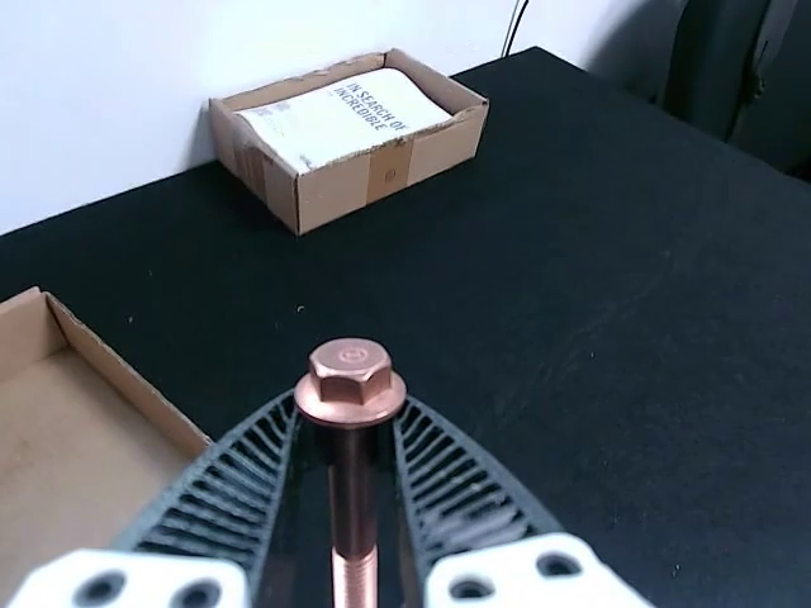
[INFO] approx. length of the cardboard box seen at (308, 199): 20.2 cm
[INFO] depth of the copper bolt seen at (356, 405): 10.2 cm
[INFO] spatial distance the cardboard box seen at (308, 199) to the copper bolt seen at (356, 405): 28.2 cm
